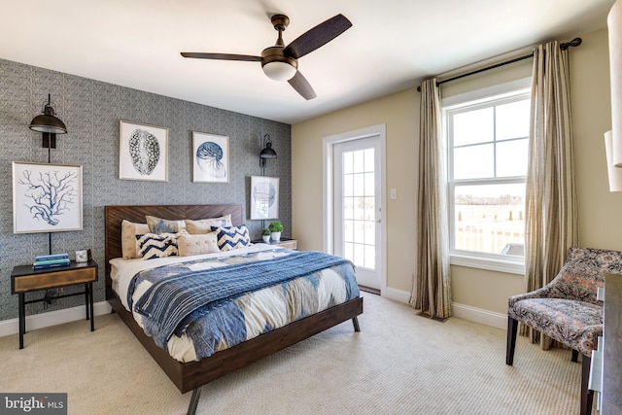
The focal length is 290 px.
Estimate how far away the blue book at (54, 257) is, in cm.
280.1
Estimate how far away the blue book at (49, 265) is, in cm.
273.2
